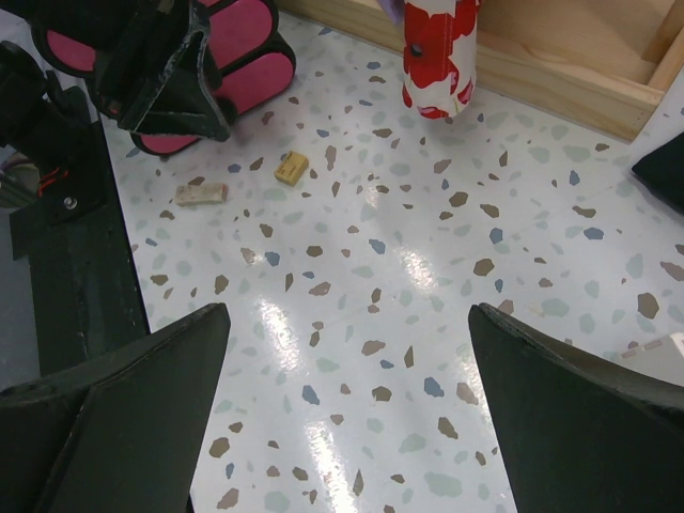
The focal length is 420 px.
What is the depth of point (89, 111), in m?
0.529
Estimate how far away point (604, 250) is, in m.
0.355
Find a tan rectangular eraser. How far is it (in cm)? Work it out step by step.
Position in the image: (291, 170)
Opposite edges: (282, 182), (301, 155)
Apparent size = √((301 − 282)² + (182 − 155)²) = 33 px
Actual size ≈ 3.5 cm
Distance from the camera = focal length × actual size ÷ apparent size = 420 × 3.5 ÷ 33 = 44.5 cm
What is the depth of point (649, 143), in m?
0.381
